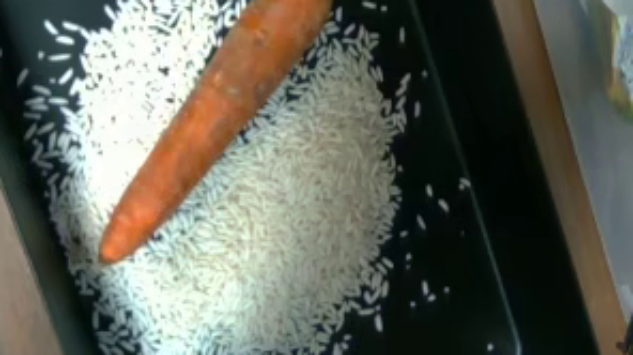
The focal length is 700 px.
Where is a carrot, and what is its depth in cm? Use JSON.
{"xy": [274, 31], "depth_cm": 25.1}
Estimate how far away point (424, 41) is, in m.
0.301
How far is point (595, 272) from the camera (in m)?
0.330
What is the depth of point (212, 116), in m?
0.245
